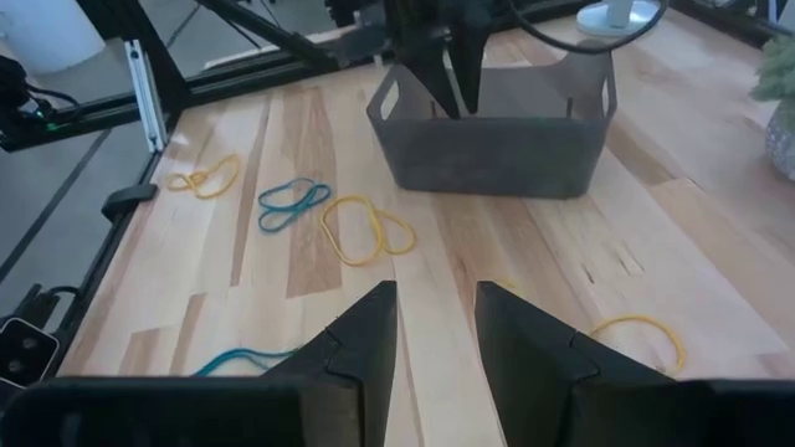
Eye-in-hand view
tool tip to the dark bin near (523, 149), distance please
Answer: 8.9 inches.
